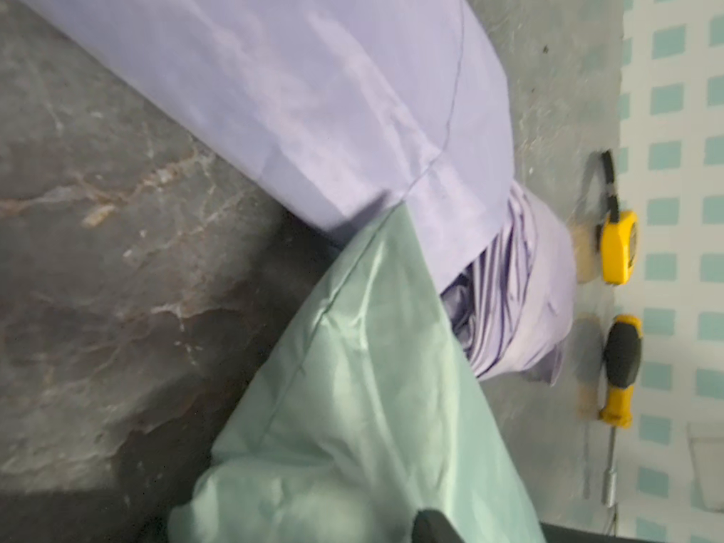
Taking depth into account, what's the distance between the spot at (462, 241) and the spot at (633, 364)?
464 millimeters
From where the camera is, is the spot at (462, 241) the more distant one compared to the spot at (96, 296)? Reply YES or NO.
YES
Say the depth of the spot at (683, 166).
608 millimeters
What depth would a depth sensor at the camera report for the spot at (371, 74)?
96 millimeters
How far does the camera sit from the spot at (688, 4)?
604 millimeters
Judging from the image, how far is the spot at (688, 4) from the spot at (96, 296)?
720 millimeters
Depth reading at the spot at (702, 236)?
600 millimeters
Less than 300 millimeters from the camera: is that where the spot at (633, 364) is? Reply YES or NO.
NO
